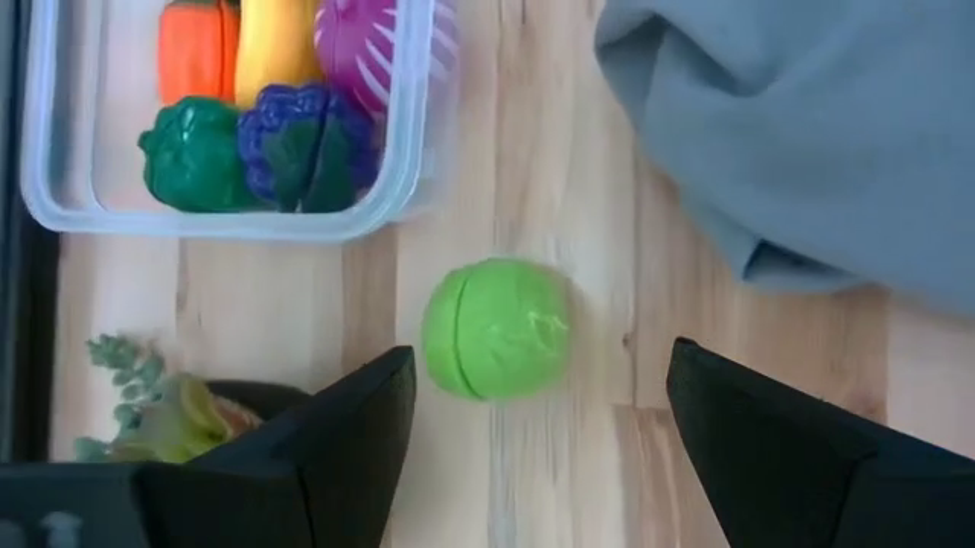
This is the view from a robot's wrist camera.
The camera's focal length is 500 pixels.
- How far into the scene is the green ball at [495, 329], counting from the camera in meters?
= 0.156
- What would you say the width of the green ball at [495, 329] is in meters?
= 0.050
